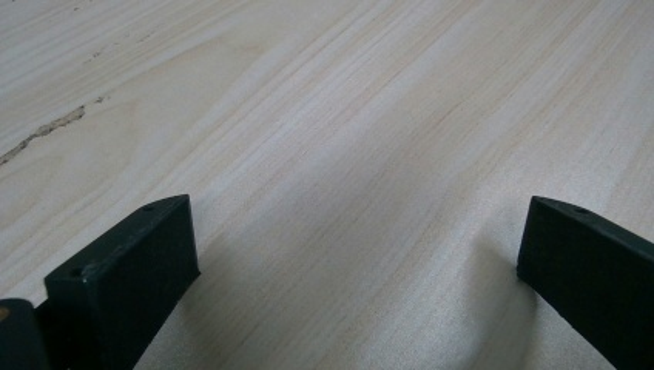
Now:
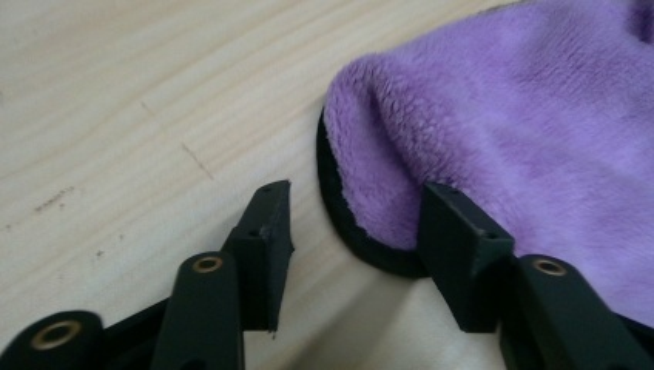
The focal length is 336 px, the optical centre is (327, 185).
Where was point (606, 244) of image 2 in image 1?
out of view
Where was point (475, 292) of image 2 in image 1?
on the gripper
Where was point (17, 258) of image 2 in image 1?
[20, 17]
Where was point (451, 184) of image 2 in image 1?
out of view
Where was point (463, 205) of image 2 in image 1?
on the gripper
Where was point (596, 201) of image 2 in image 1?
out of view
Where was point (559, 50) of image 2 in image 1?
out of view
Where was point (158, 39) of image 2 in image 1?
out of view
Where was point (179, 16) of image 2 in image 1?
out of view
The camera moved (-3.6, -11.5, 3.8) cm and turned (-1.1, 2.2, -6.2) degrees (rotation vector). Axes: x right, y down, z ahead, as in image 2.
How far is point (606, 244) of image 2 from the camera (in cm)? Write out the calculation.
In image 1: out of view, so can't triangulate
Depth ≈ 10.6 cm
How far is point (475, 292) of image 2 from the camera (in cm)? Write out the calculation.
In image 1: it moves with the camera, so can't triangulate
Depth ≈ 7.1 cm
